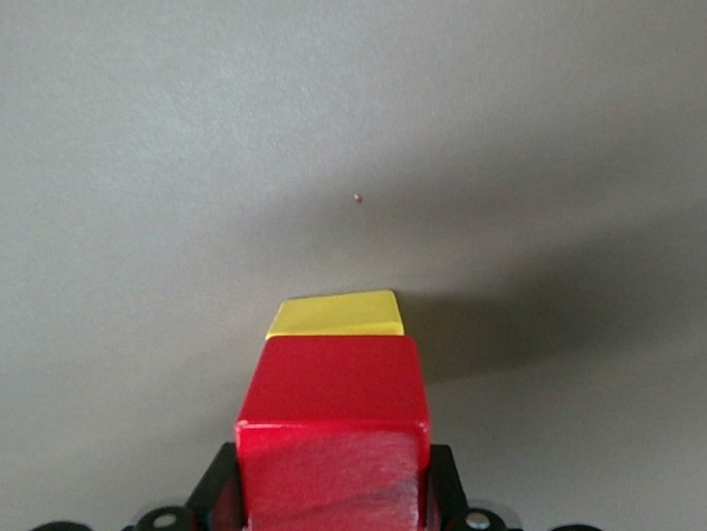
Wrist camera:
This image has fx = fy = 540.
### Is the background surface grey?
Yes, the background surface is plain grey.

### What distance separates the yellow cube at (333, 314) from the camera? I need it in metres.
about 0.216m

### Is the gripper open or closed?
The gripper appears closed around the red block, with a finger on each side.

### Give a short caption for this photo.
A red block sits between black gripper fingers, with a yellow block just beyond it on a grey surface.

